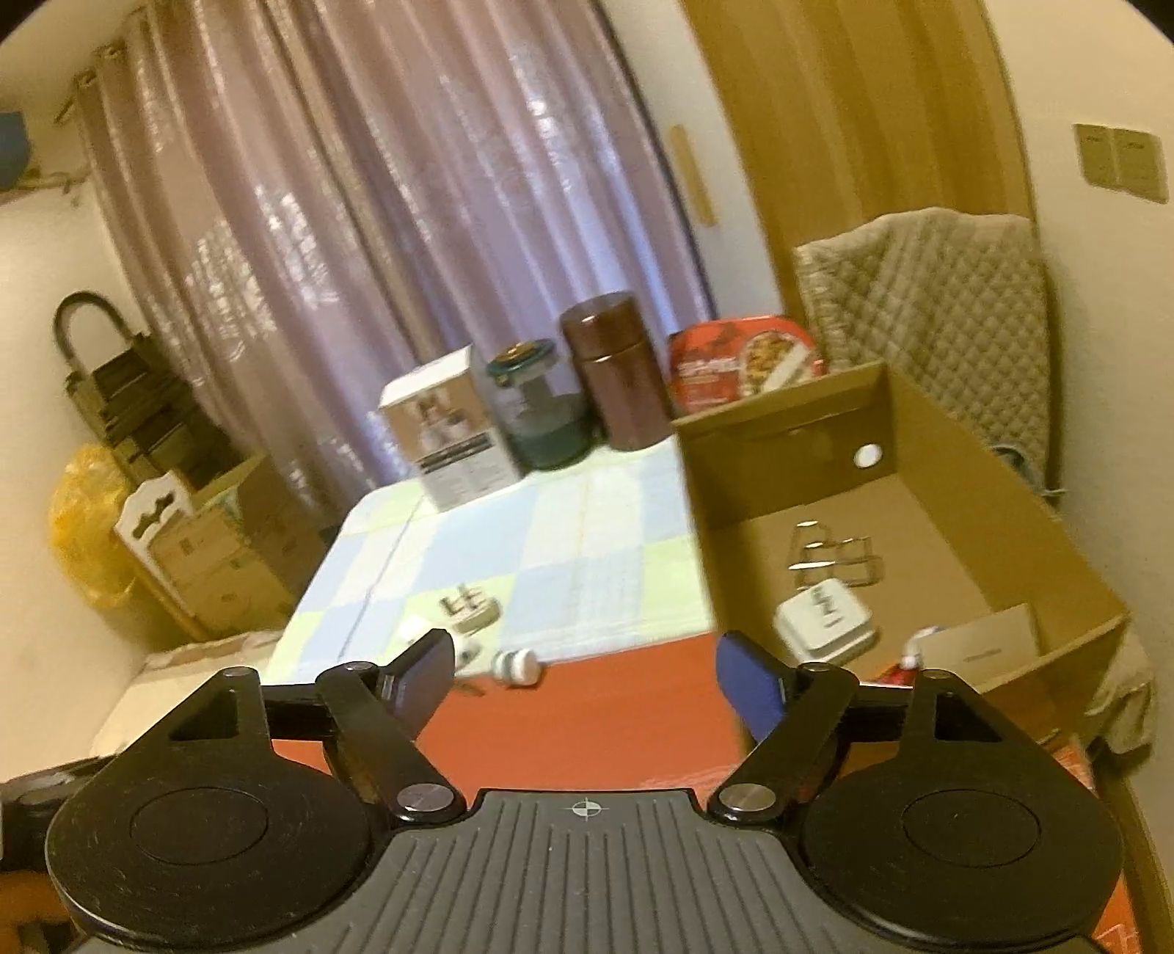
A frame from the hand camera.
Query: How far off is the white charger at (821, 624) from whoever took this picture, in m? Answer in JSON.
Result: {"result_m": 0.374}
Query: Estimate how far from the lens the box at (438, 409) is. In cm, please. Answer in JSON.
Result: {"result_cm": 71.4}
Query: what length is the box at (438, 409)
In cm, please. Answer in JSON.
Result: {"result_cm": 20.5}
